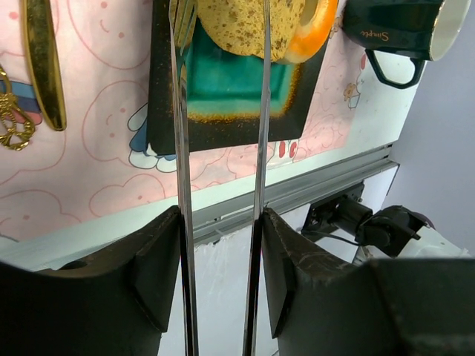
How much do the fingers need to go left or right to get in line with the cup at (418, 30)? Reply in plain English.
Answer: Best guess: 19.5 centimetres to the right.
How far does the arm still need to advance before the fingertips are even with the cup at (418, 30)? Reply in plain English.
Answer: I'd say 22.7 centimetres.
